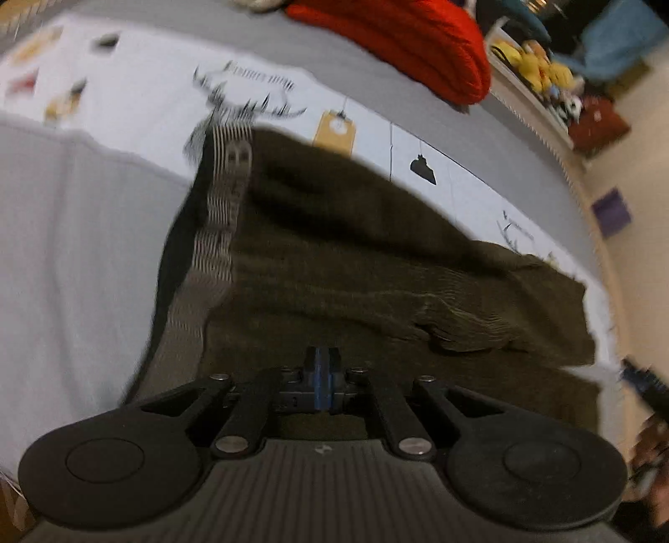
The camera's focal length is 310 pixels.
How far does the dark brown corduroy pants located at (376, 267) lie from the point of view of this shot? In camera coordinates, the dark brown corduroy pants located at (376, 267) has a depth of 32.1 cm.
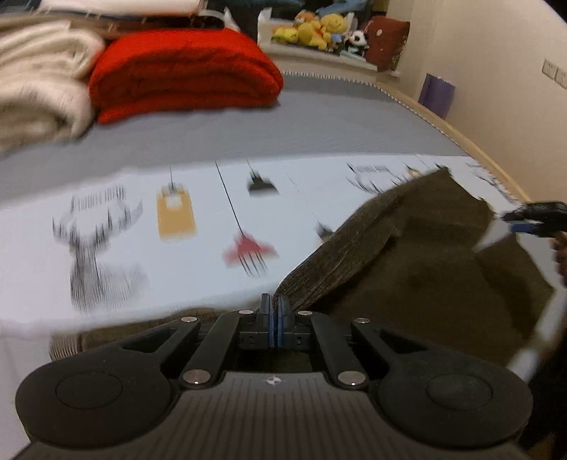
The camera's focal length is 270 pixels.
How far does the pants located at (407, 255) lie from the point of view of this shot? In camera coordinates, the pants located at (407, 255) has a depth of 38.2 cm.
